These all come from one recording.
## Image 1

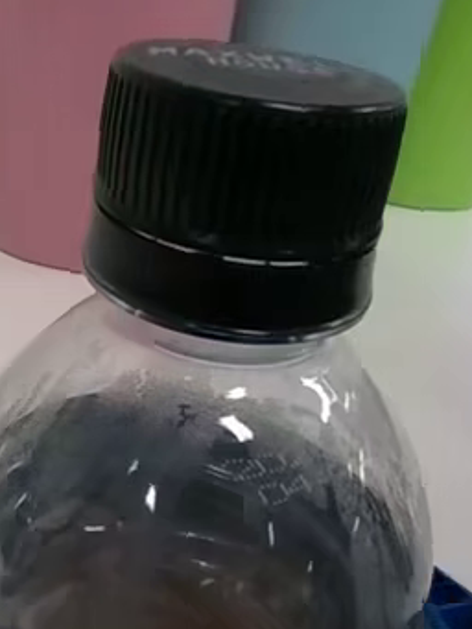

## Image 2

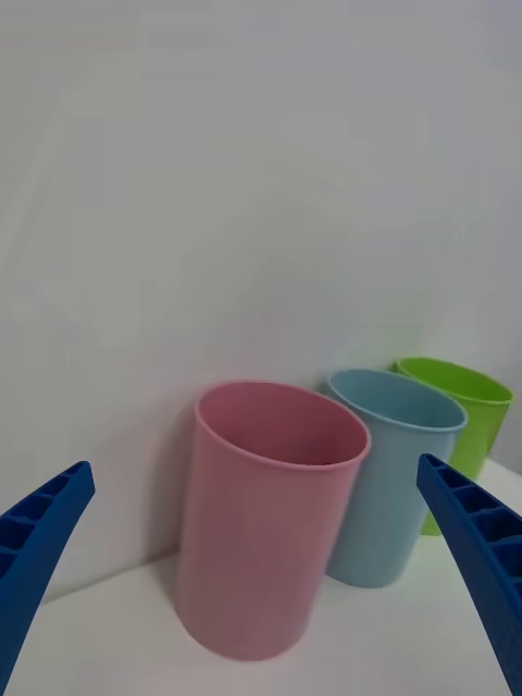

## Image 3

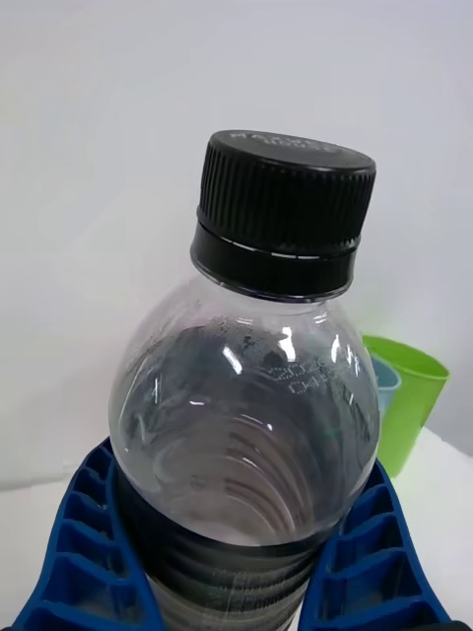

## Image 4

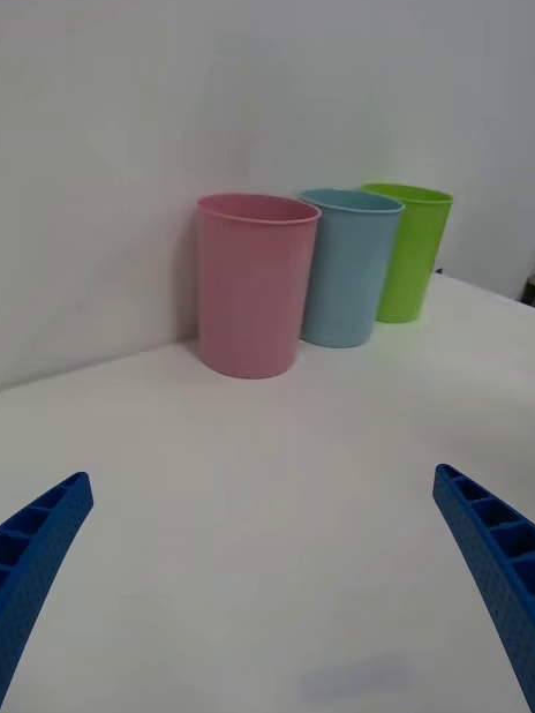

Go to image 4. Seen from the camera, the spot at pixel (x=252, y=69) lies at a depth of 599 mm.
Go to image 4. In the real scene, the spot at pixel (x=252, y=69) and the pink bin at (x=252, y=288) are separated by 299 mm, point to point.
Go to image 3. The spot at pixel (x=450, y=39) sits 542 mm from the camera.
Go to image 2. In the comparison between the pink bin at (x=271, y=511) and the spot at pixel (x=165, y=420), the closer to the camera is the pink bin at (x=271, y=511).
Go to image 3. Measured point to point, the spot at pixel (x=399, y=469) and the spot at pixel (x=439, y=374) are 179 mm apart.
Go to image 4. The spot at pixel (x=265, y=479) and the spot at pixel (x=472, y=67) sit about 886 mm from each other.
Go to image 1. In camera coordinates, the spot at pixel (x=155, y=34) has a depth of 388 mm.
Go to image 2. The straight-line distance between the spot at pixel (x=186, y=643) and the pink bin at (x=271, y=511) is 183 mm.
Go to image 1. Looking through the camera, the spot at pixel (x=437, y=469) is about 326 mm away.
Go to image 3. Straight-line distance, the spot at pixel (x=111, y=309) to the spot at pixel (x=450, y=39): 595 mm.
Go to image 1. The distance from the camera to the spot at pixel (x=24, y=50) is 387 mm.
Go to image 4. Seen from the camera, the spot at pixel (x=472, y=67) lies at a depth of 866 mm.
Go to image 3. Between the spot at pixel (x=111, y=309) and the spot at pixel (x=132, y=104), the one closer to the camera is the spot at pixel (x=132, y=104).
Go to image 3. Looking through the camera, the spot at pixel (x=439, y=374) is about 669 mm away.
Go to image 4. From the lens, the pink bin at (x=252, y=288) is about 574 mm away.
